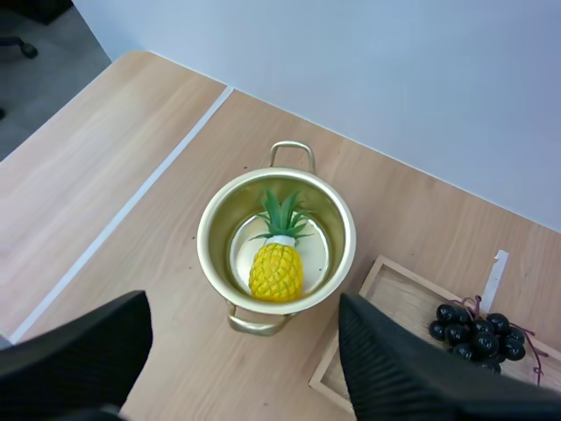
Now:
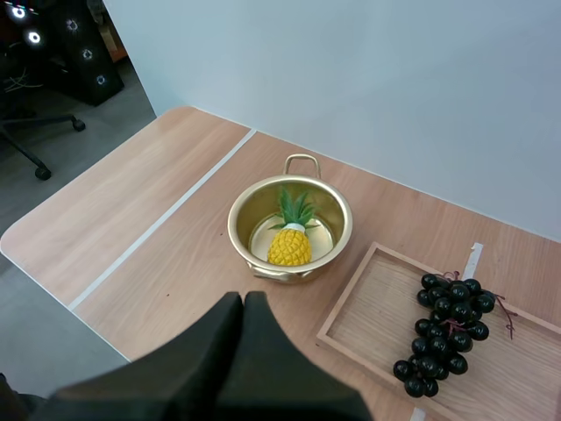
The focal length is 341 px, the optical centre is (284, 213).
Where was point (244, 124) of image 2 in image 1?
[219, 79]
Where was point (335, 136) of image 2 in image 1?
[334, 105]
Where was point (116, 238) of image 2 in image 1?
[63, 242]
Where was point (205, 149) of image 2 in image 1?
[170, 115]
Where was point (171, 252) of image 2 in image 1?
[132, 262]
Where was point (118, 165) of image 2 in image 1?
[61, 138]
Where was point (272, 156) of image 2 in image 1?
[254, 126]
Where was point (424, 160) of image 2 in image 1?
[448, 146]
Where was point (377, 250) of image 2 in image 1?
[383, 266]
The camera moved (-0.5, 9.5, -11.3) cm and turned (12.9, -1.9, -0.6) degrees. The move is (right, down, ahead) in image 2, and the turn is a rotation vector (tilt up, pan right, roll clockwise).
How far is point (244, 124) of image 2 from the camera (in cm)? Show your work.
In image 1: (219, 79)
Lens distortion: small
Without the rotation = (219, 79) rotated by (-12.9, 1.9, 0.6) degrees = (235, 162)
Shift in y = 162 − 124 = 38 px
Pixels from centre = 162 − 213 = -51 px
Depth = (focal length × move down − pixels from centre × move ahead) ÷ shift = (341 × 9.5 − (-51) × (-11.3)) ÷ 38 = (3239.5 − 576.3) ÷ 38 = 2663.2 ÷ 38 = 70.1 cm
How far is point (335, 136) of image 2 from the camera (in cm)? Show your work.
In image 1: (334, 105)
Lens distortion: small
Without the rotation = (334, 105) rotated by (-12.9, 1.9, 0.6) degrees = (344, 185)
Shift in y = 185 − 136 = 49 px
Pixels from centre = 185 − 213 = -28 px
Depth = (focal length × move down − pixels from centre × move ahead) ÷ shift = (341 × 9.5 − (-28) × (-11.3)) ÷ 49 = (3239.5 − 316.4) ÷ 49 = 2923.1 ÷ 49 = 59.7 cm
